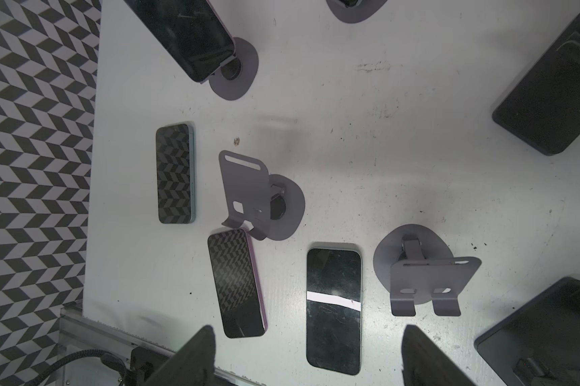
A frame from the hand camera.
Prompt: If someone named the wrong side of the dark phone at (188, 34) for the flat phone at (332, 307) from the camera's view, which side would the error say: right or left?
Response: left

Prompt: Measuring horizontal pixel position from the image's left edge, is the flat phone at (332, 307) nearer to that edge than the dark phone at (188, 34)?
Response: no

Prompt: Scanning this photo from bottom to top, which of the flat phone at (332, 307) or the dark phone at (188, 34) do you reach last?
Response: the dark phone

